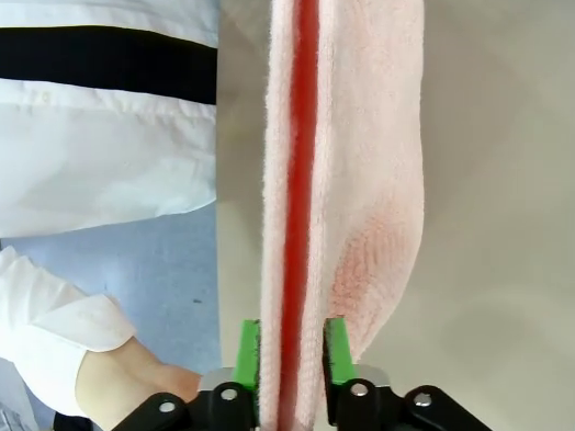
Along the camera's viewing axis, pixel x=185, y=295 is 178.5 cm out.
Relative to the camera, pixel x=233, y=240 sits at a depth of 59.9 cm.
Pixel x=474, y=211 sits 45.9 cm from the camera.
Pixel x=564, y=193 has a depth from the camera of 40.9 cm.
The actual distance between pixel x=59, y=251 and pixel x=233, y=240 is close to 205.6 cm.
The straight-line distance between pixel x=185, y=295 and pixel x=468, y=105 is 159.2 cm.
